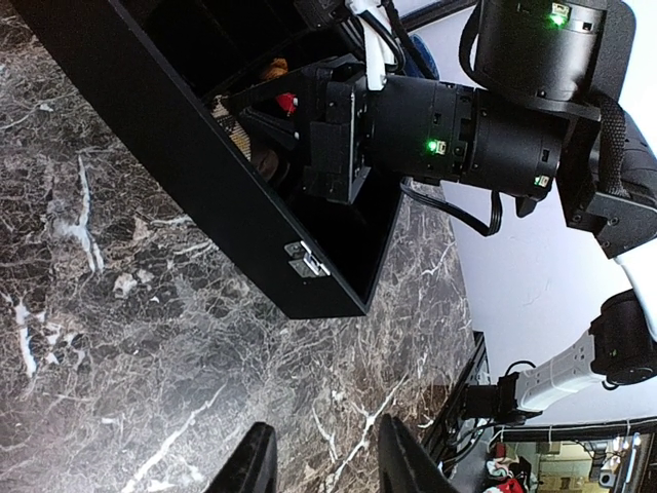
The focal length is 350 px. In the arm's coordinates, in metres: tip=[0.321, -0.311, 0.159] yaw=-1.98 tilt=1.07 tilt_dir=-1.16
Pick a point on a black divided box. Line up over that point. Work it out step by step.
Black divided box: at (149, 62)
Going straight down, the gripper lands at: (136, 384)
Offset right in the image ≈ -0.047 m, ignoring height (the point only appears right of the landing spot because of the viewpoint)
Offset up in the image ≈ 0.157 m
Image right, in the arm's axes = (cos(yaw), sin(yaw)) = (cos(-1.98), sin(-1.98)) = (-0.398, -0.917)
Image up, in the arm's axes = (-sin(yaw), cos(yaw)) = (0.917, -0.398)
Move = offset right × image right + offset up × image up = -0.047 × (-0.398, -0.917) + 0.157 × (0.917, -0.398) = (0.163, -0.019) m
Target = tip + move = (0.321, -0.311) + (0.163, -0.019) = (0.484, -0.330) m
Distance to move = √(0.163² + (-0.019)²) = 0.164 m
Already lined up (within 0.02 m)? 0.164 ≥ 0.02, so no
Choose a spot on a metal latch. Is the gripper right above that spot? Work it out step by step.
Metal latch: at (304, 262)
Going straight down, the gripper lands at: (136, 384)
Offset right in the image ≈ 0.068 m
Offset up in the image ≈ 0.076 m
Image right, in the arm's axes = (cos(yaw), sin(yaw)) = (cos(-1.98), sin(-1.98)) = (-0.398, -0.917)
Image up, in the arm's axes = (-sin(yaw), cos(yaw)) = (0.917, -0.398)
Move = offset right × image right + offset up × image up = 0.068 × (-0.398, -0.917) + 0.076 × (0.917, -0.398) = (0.043, -0.093) m
Target = tip + move = (0.321, -0.311) + (0.043, -0.093) = (0.364, -0.404) m
Distance to move = √(0.043² + (-0.093)²) = 0.102 m
Lined up (within 0.02 m)? 0.102 ≥ 0.02, so no
